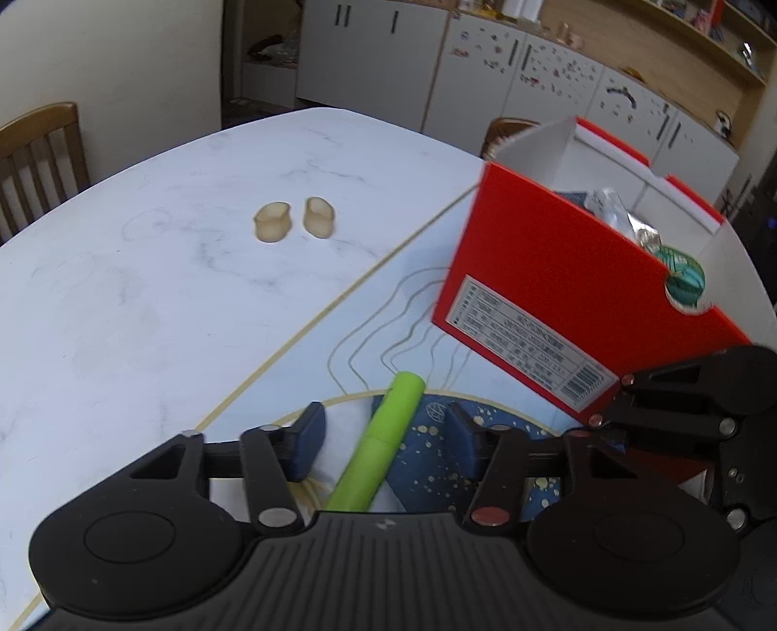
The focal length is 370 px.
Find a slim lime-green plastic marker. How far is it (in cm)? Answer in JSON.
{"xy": [365, 472], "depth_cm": 14.1}
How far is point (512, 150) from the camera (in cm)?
17.1
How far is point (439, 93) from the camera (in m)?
1.702
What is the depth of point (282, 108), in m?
2.284
